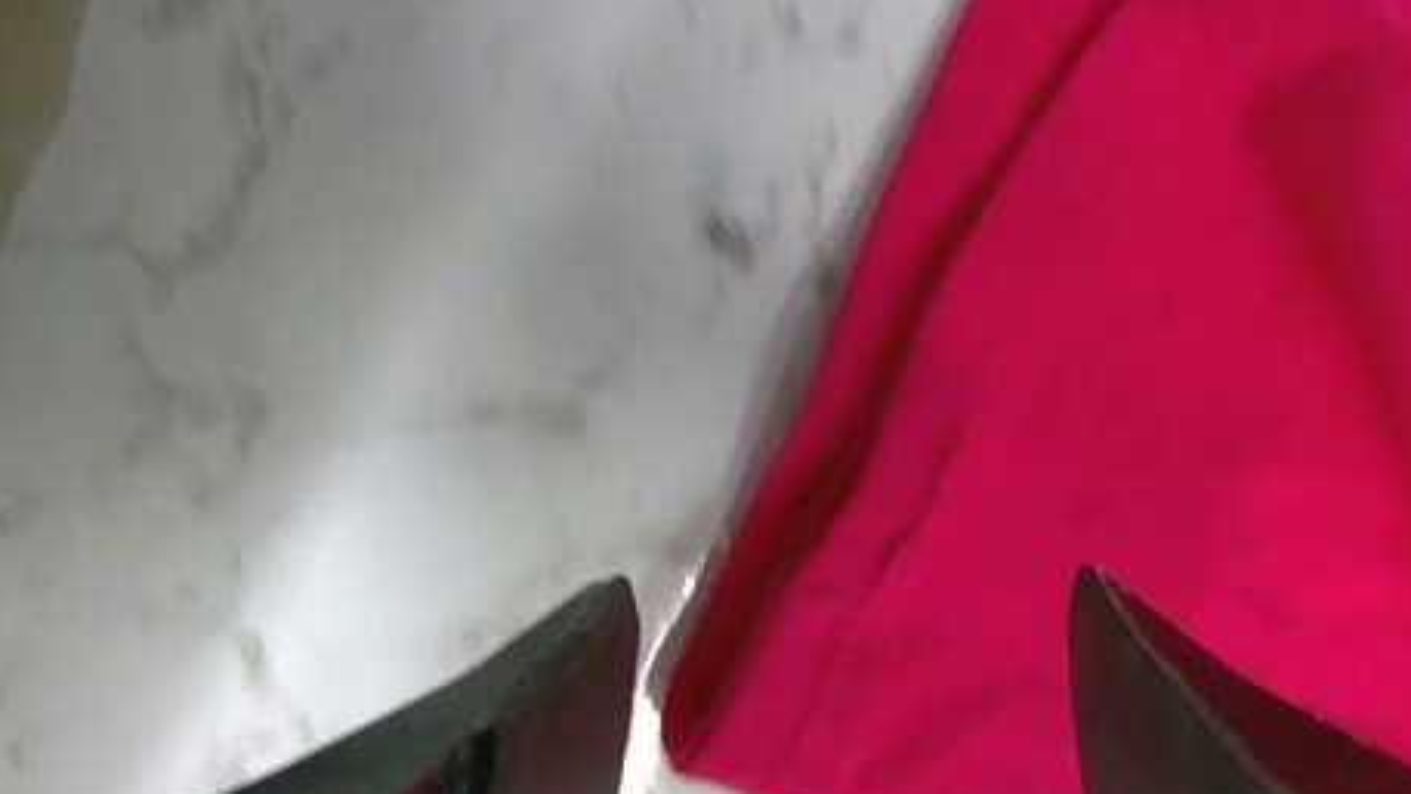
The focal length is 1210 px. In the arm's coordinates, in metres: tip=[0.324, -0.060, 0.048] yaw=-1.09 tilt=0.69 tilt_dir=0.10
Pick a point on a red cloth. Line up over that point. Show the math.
Red cloth: pixel (1338, 276)
Spot straight below the gripper: (770, 513)
Error right in the picture ≈ 0.097 m
Error up in the picture ≈ 0.033 m
Picture right, in the arm's axes = (cos(yaw), sin(yaw)) = (cos(-1.09), sin(-1.09)) = (0.462, -0.887)
Picture up, in the arm's axes = (-sin(yaw), cos(yaw)) = (0.887, 0.462)
Move = error right * picture right + error up * picture up = 0.097 * (0.462, -0.887) + 0.033 * (0.887, 0.462) = (0.074, -0.071) m
Goal = tip + move = (0.324, -0.060) + (0.074, -0.071) = (0.398, -0.131) m
Distance to move = sqrt(0.074^2 + (-0.071)^2) = 0.103 m
Already lined up (within 0.02 m)? 0.103 >= 0.02, so no
